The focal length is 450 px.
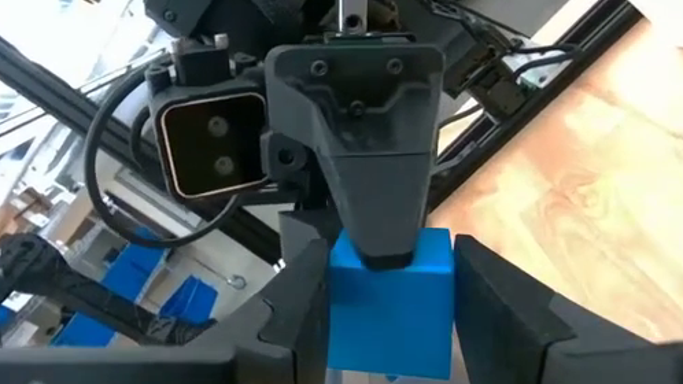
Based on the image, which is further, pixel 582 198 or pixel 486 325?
pixel 582 198

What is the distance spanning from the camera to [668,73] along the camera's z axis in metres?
0.40

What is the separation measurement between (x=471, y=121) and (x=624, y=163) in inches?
10.46

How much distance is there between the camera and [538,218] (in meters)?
0.43

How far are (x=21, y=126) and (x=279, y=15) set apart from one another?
4.27m

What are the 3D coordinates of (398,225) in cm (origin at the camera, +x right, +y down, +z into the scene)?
(1.4, 0.8, 10.9)

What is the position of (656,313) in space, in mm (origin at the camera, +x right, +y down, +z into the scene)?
(205, 79, 289)

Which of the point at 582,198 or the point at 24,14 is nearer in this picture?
the point at 582,198

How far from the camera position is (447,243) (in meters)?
0.11

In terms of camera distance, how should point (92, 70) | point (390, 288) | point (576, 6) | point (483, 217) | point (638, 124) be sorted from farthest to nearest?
1. point (92, 70)
2. point (576, 6)
3. point (483, 217)
4. point (638, 124)
5. point (390, 288)

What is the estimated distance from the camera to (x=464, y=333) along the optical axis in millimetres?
91

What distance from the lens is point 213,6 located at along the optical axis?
21.3 centimetres

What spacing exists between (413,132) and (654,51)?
0.43 metres

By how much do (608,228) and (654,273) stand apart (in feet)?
0.19

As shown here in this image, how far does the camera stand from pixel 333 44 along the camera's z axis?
0.14 metres

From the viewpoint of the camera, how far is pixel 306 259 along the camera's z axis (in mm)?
91

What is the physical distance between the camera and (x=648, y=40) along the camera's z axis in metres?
0.45

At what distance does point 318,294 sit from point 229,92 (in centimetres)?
12.1

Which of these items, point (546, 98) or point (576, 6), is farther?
point (576, 6)

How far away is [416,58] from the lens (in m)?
0.14

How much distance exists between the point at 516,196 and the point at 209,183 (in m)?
0.37

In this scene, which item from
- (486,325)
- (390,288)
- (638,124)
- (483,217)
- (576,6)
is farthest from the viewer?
(576,6)

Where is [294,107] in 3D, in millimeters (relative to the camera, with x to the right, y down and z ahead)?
(-15, -27, 143)
